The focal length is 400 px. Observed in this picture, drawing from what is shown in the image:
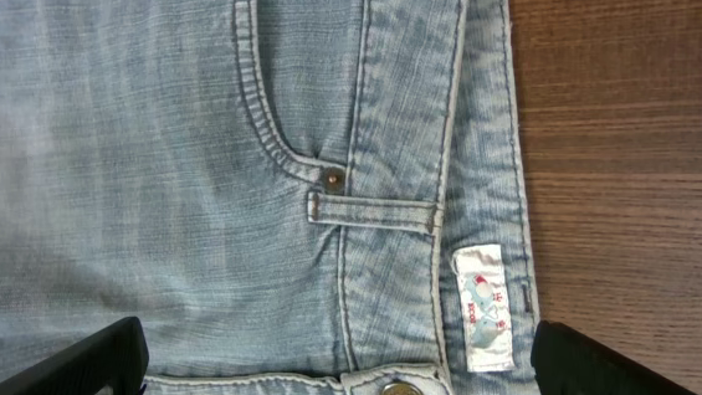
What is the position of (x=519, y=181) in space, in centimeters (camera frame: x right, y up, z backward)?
(6.8, 0.6, -16.2)

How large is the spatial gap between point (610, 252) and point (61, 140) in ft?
0.88

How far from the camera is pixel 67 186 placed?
216 mm

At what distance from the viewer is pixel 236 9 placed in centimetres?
18.2

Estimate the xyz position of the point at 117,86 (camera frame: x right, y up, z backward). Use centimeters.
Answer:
(-11.9, 5.7, -20.2)

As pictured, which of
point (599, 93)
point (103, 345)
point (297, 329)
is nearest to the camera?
point (103, 345)

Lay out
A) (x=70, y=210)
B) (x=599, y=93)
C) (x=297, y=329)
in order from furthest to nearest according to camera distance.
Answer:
(x=70, y=210)
(x=297, y=329)
(x=599, y=93)

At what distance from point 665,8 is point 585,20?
2.6 centimetres

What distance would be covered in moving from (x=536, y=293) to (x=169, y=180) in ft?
0.57

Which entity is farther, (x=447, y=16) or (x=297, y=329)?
(x=297, y=329)

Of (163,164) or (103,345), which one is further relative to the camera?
(163,164)

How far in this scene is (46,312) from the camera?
22.3 centimetres

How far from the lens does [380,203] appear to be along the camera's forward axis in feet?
0.57

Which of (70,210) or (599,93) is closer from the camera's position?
(599,93)

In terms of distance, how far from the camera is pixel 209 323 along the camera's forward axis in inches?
7.89

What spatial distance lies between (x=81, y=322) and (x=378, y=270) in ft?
0.55

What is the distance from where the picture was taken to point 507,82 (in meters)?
0.16

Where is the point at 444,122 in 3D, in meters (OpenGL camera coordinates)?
(0.038, 0.031, -0.165)

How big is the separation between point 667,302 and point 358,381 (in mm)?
127

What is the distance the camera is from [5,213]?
0.23 metres

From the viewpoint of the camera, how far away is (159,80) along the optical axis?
0.641 ft

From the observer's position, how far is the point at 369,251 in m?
0.17

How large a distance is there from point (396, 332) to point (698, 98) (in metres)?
0.15
